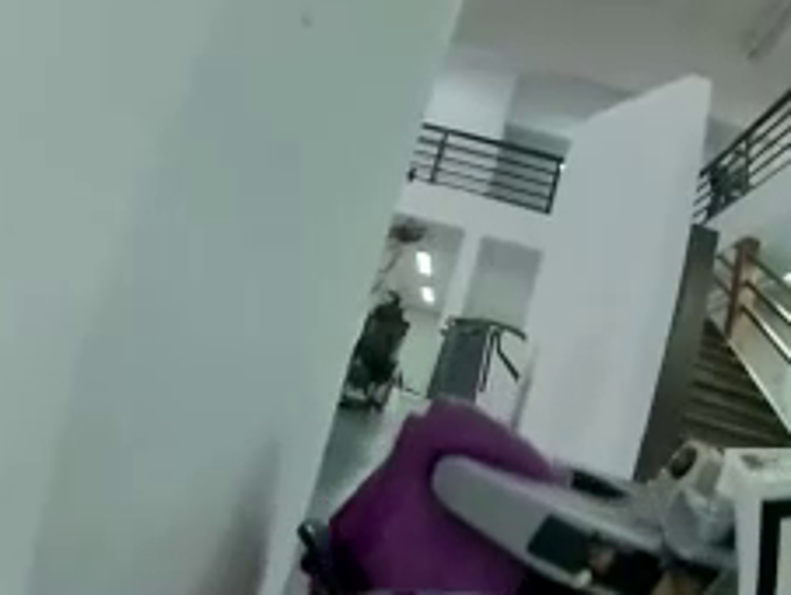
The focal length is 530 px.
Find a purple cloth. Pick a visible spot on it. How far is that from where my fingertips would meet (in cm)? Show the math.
Where the fingertips would meet: at (444, 578), depth ~ 11.0 cm
Purple cloth: at (393, 526), depth ~ 22.6 cm
Forward = object depth - fingertip depth = 22.6 - 11.0 = 11.6 cm
Right of the fingertips ~ -1.4 cm
Down from the fingertips ~ 3.1 cm
Total distance = sqrt(forward**2 + right**2 + down**2) = sqrt(11.6**2 + (-1.4)**2 + 3.1**2) = 12.1 cm
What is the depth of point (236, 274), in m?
0.146
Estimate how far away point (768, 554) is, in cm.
16.5
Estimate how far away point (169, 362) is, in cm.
12.2
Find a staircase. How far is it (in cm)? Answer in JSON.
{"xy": [729, 414], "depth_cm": 263.6}
